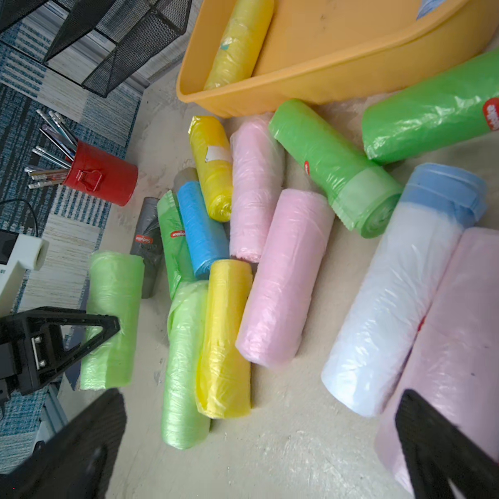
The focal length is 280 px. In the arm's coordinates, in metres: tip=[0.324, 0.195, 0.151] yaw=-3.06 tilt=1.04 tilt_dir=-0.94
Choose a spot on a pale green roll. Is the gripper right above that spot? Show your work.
Pale green roll: at (186, 427)
Spot straight below the gripper: (375, 390)
Offset right in the image ≈ -0.187 m
Offset up in the image ≈ -0.040 m
Image right, in the arm's axes = (cos(yaw), sin(yaw)) = (cos(-3.06), sin(-3.06)) = (-0.997, -0.082)
Image up, in the arm's axes = (-sin(yaw), cos(yaw)) = (0.082, -0.997)
Move = offset right × image right + offset up × image up = -0.187 × (-0.997, -0.082) + (-0.040) × (0.082, -0.997) = (0.183, 0.055) m
New position = tip + move = (0.324, 0.195) + (0.183, 0.055) = (0.507, 0.250) m
Length of the move = √(0.183² + 0.055²) = 0.191 m
Lined up (within 0.02 m)? 0.191 ≥ 0.02, so no
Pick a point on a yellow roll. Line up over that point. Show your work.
Yellow roll: at (225, 369)
Spot straight below the gripper: (375, 390)
Offset right in the image ≈ -0.134 m
Offset up in the image ≈ 0.008 m
Image right, in the arm's axes = (cos(yaw), sin(yaw)) = (cos(-3.06), sin(-3.06)) = (-0.997, -0.082)
Image up, in the arm's axes = (-sin(yaw), cos(yaw)) = (0.082, -0.997)
Move = offset right × image right + offset up × image up = -0.134 × (-0.997, -0.082) + 0.008 × (0.082, -0.997) = (0.134, 0.003) m
New position = tip + move = (0.324, 0.195) + (0.134, 0.003) = (0.458, 0.198) m
Length of the move = √(0.134² + 0.003²) = 0.134 m
Lined up before the move (within 0.02 m)? 0.134 ≥ 0.02, so no
